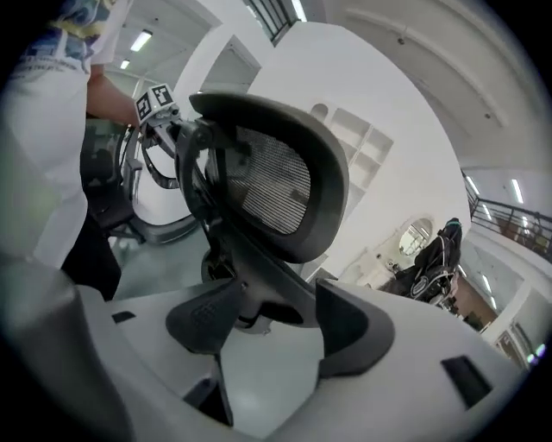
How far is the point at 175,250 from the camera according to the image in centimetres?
101.1

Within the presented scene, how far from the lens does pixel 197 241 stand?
47.87 inches

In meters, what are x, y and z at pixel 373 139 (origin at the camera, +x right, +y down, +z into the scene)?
(1.112, -0.894, 1.146)

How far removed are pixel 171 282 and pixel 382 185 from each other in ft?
7.387

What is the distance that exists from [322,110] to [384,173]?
0.979 metres

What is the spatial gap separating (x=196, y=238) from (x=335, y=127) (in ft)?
6.634

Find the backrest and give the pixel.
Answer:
[268, 181]

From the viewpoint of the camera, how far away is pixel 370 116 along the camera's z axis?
108.7 cm

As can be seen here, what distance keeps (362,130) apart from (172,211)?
2.095 meters

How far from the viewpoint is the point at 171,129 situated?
0.227 meters

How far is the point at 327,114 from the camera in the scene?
3.707 ft

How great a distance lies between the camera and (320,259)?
1.247 m

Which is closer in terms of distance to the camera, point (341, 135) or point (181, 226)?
point (181, 226)

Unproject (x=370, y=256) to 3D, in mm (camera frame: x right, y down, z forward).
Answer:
(1141, 472, 1345)

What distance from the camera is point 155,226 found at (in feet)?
2.853

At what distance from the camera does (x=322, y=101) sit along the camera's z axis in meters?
1.079

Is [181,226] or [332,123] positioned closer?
[181,226]

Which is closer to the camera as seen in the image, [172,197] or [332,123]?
[172,197]
